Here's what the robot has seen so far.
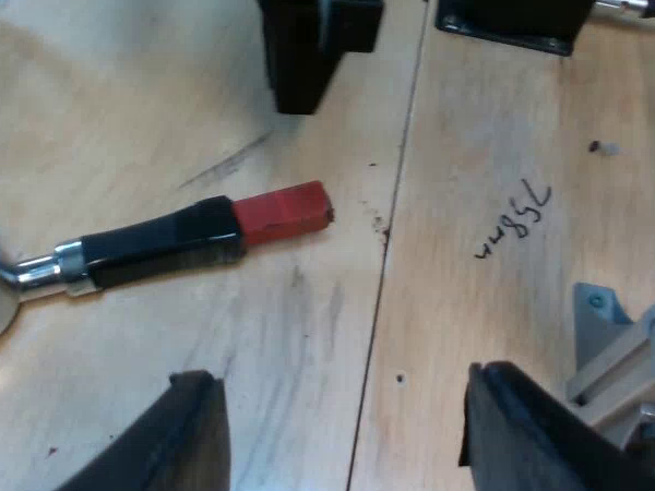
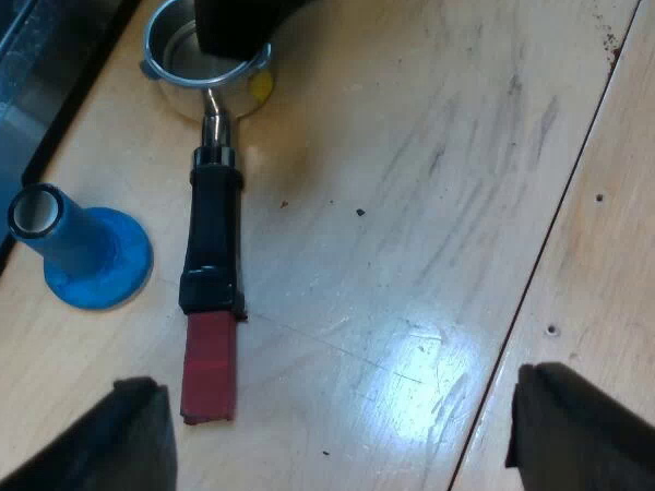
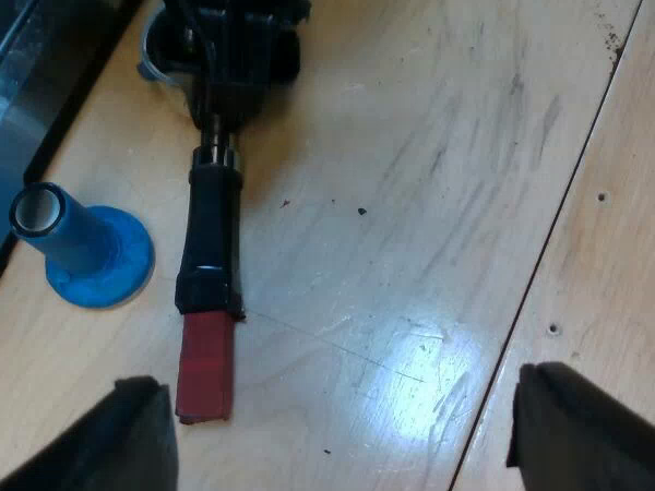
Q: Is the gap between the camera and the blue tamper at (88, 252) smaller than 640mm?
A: Yep
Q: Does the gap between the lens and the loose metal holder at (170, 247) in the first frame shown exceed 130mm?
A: Yep
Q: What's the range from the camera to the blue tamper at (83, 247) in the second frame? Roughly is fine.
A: 286mm
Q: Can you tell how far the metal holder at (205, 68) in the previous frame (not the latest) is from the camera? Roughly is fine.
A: 345mm
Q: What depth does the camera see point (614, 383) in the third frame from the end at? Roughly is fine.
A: 273mm
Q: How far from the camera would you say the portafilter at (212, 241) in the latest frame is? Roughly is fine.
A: 305mm
